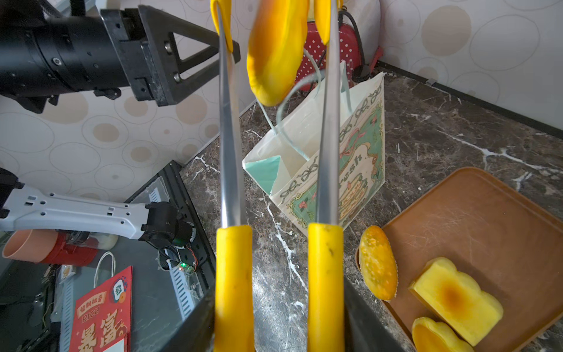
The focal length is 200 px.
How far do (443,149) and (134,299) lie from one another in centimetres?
85.8

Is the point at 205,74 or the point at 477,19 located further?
the point at 477,19

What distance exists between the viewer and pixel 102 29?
0.559 ft

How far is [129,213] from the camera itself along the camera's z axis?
1.386ft

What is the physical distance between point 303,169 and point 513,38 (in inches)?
20.17

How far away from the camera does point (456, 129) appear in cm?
45.2

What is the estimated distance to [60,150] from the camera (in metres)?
0.549

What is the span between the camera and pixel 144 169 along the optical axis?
0.711 metres

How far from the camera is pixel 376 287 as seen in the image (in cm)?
33.1

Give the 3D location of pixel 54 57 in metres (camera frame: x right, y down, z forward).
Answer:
(-0.188, -0.091, 0.163)

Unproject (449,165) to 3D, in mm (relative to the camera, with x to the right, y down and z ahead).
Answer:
(364, -20, 423)

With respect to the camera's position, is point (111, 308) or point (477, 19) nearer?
point (477, 19)

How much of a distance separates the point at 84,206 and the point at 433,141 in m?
0.743

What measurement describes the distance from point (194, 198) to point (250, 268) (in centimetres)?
62.2

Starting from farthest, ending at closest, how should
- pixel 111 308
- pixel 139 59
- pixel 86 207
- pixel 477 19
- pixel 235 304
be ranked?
1. pixel 111 308
2. pixel 477 19
3. pixel 86 207
4. pixel 139 59
5. pixel 235 304

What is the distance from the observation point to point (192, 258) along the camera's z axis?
525 mm

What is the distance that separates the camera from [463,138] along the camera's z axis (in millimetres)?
438
